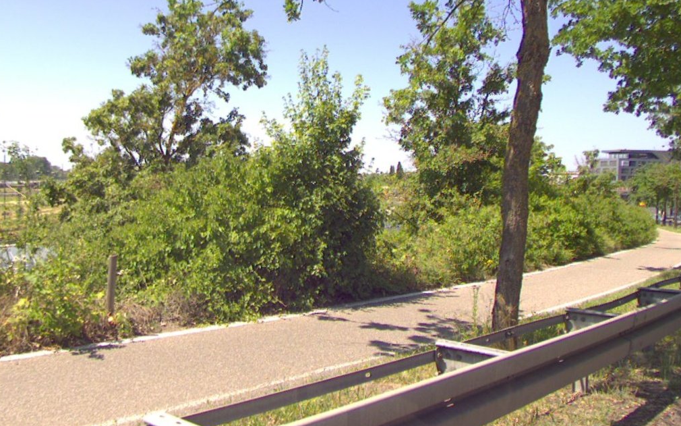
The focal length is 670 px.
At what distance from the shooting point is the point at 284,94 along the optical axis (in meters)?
8.97

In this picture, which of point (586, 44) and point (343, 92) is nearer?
point (343, 92)

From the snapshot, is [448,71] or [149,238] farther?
[448,71]

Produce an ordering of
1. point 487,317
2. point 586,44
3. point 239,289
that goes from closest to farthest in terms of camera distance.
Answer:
point 487,317
point 239,289
point 586,44

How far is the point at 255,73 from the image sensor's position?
1495 cm

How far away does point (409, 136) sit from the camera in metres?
17.4

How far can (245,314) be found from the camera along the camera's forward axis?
24.3 ft

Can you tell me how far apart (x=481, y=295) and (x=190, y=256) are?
330 cm

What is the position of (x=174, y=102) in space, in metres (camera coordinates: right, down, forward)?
(-3.82, -2.46, 15.10)

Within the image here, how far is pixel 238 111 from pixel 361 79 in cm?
763

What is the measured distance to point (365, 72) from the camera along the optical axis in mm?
10007

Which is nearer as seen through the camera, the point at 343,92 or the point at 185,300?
the point at 185,300

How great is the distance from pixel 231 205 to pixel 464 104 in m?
12.0

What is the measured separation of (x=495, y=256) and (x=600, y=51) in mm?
5985

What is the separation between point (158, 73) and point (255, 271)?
10.2 metres

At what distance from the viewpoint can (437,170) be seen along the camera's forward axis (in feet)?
62.5

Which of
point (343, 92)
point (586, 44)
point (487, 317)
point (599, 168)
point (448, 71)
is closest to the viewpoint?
point (487, 317)

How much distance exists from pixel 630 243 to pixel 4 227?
69.8ft

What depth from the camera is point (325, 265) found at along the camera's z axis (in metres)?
8.50

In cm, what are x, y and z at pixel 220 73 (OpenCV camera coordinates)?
(-292, -328, 1614)

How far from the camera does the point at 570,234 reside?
18.1 metres

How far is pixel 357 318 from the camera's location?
791 cm

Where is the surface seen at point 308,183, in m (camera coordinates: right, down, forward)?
(-0.43, -0.36, 8.80)
